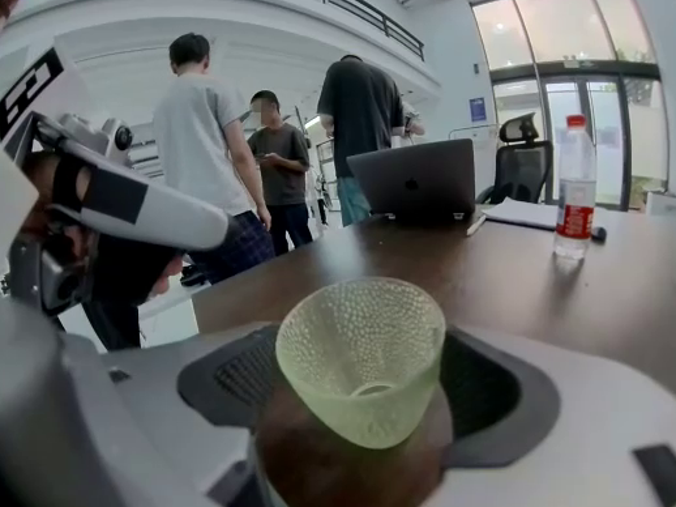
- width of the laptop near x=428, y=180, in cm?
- 30 centimetres
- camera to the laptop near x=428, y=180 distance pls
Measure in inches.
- 18 inches
